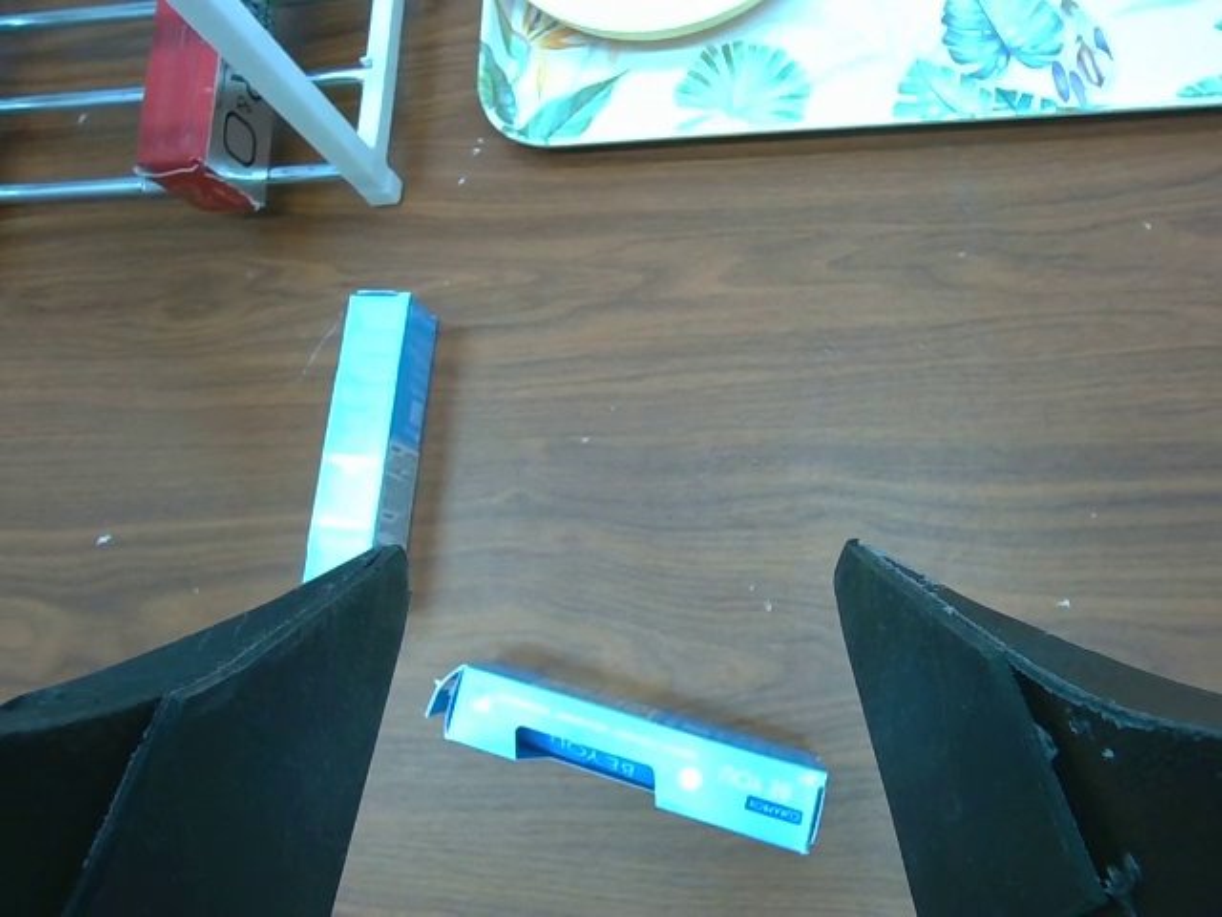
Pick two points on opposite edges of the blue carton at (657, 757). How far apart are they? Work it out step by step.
Real size ≈ 17.0 cm
Edges: (435, 689), (822, 808)
Size in pixels = sqrt((822 - 435)^2 + (808 - 689)^2) = 405 px
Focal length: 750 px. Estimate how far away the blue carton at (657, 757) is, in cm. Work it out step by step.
Distance from the camera = focal length * real size / size in pixels = 750 * 17.0 / 405 = 31.5 cm
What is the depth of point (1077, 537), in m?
0.332
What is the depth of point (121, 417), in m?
0.425
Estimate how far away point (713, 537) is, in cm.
35.8
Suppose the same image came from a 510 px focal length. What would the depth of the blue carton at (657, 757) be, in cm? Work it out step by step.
Distance from the camera = focal length * real size / size in pixels = 510 * 17.0 / 405 = 21.4 cm
